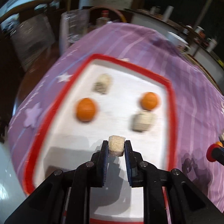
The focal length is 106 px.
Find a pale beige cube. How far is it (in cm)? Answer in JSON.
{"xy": [116, 147], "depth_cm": 11.0}
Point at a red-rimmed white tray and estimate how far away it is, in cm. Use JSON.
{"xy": [170, 96], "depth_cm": 21.5}
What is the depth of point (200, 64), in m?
0.661
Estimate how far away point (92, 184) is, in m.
0.062
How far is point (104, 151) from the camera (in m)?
0.094
